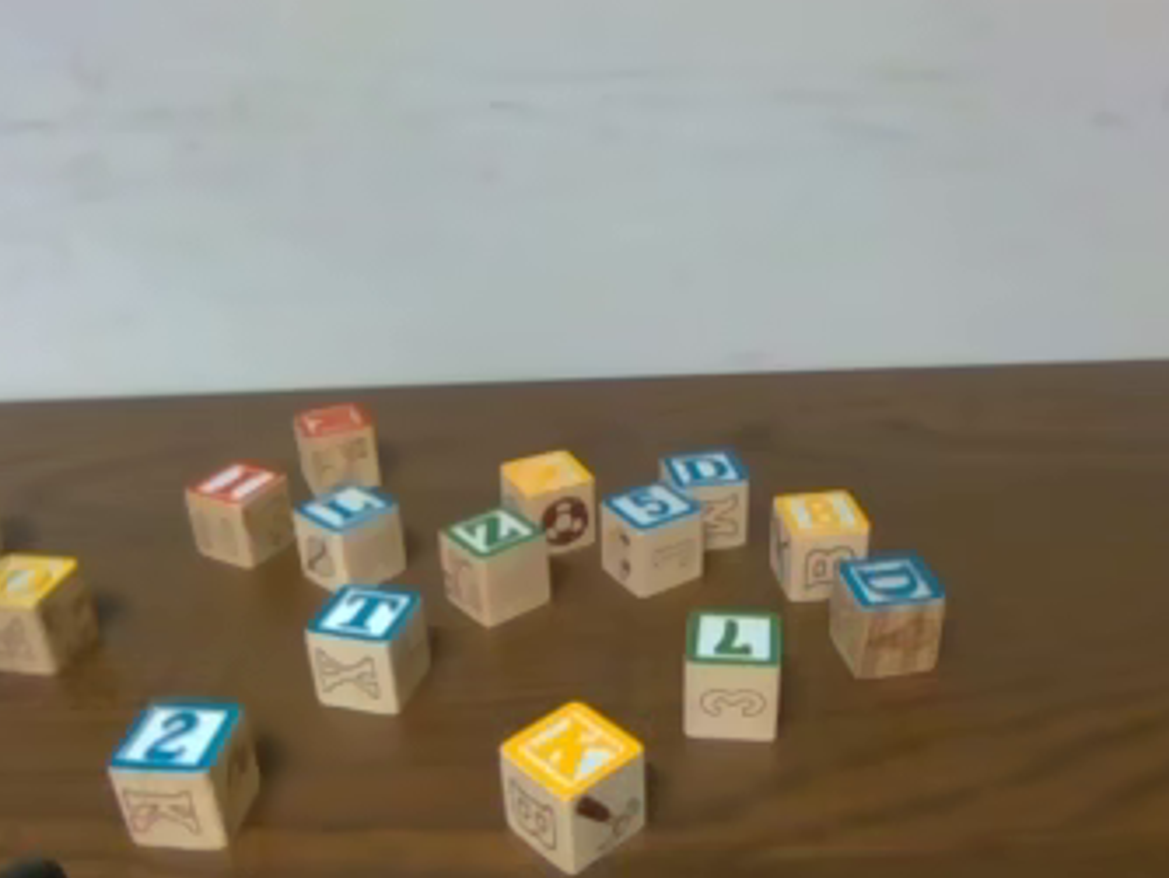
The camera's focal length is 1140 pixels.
Prompt: Would a finger opening of 20 mm be wide enough for the plain yellow-faced cube at <817, 533>? (Y/N)
Response: N.

Prompt: Please say whether the block at <568, 760> is narrow enough for gripper fingers that open to 23 mm. (Y/N)
Response: N.

Prompt: in the frame, does the plain yellow-faced cube at <817, 533> sit left or right of the block at <568, 760>?
Response: Right.

Prompt: Up or down in the image: which way must the plain yellow-faced cube at <817, 533> move to reach the block at <568, 760>?
Response: Down.

